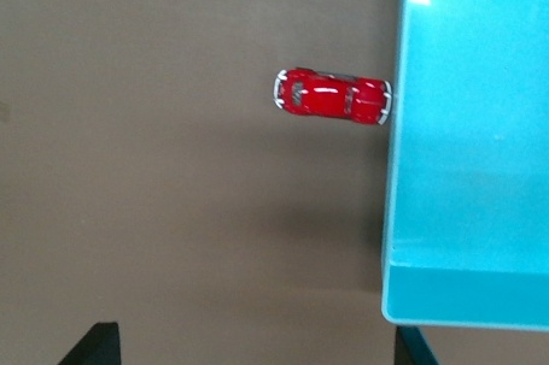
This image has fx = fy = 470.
Question: To centre the blue box at (532, 190) in the next shot, should the wrist yaw right or left?
Answer: right

Question: Should a centred tool travel away from or towards the left side of the frame to grab the blue box at (532, 190)?
Answer: away from

